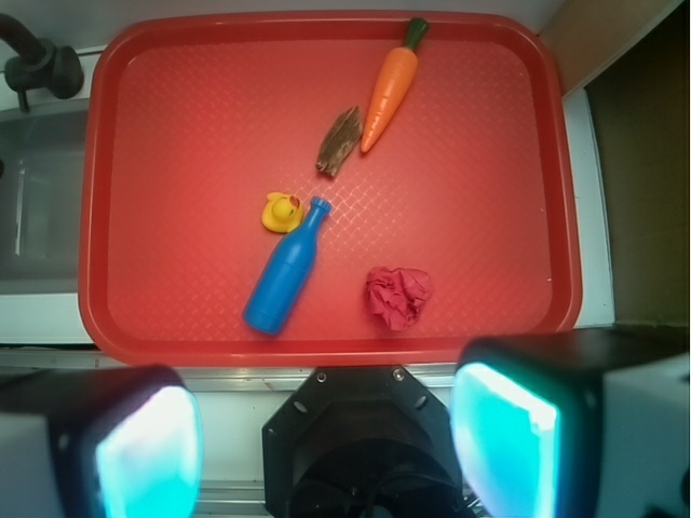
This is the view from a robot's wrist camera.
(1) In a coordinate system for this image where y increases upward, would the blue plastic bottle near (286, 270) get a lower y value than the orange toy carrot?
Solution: Yes.
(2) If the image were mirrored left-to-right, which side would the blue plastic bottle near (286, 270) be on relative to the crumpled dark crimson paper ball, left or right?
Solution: Right.
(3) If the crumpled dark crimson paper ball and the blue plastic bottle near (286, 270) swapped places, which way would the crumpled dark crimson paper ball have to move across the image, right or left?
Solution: Left.
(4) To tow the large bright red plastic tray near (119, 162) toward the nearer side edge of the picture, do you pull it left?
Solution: Yes.
